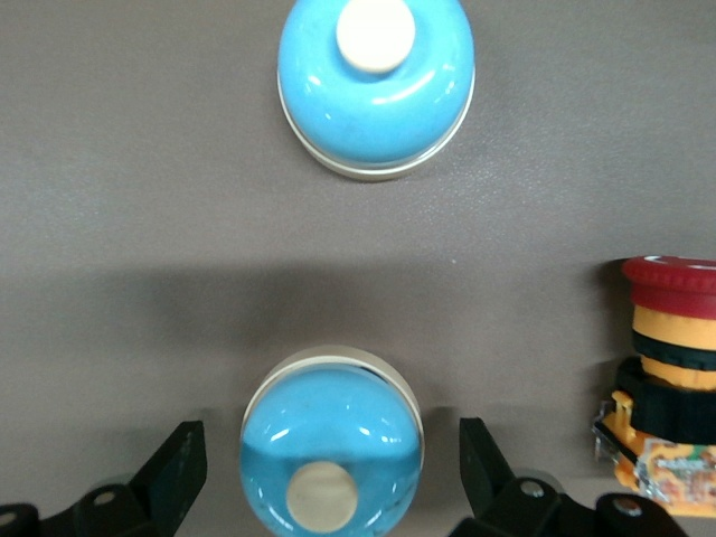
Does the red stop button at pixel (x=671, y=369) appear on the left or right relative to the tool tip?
right
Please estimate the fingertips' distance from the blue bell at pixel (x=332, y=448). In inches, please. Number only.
1.7
